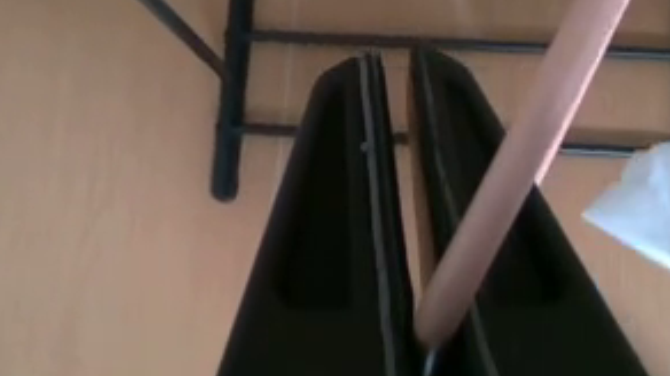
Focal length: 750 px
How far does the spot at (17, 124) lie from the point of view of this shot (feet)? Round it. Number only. 4
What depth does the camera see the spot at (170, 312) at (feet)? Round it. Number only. 4
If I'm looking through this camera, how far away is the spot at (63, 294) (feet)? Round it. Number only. 4
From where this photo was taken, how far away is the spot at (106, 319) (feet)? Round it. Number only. 4
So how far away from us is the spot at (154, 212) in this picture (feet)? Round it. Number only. 4
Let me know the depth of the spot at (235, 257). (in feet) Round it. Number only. 4
